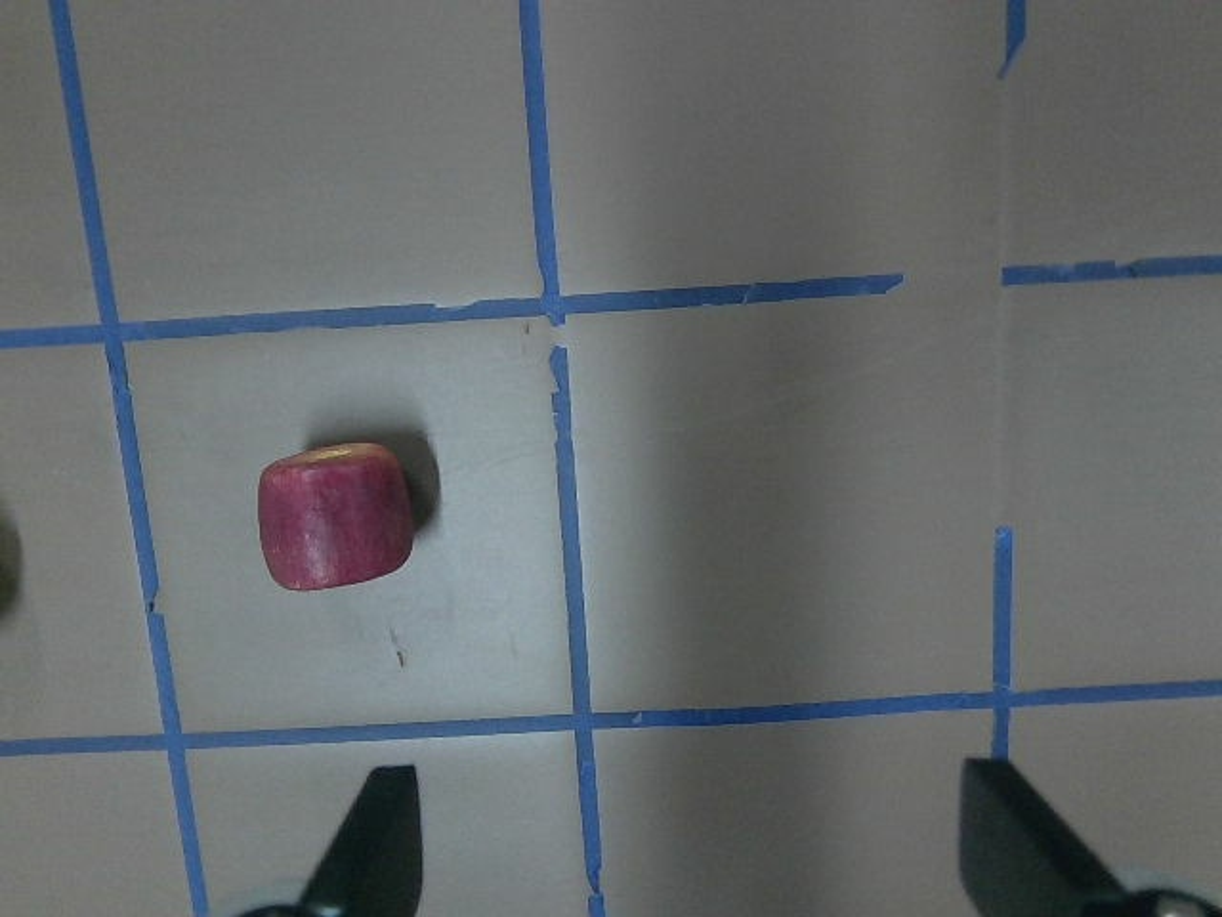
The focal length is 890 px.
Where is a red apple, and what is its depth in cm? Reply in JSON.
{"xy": [337, 526], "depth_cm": 42.3}
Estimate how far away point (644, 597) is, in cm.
49.9
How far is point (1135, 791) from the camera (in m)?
0.515
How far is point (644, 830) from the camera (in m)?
0.525
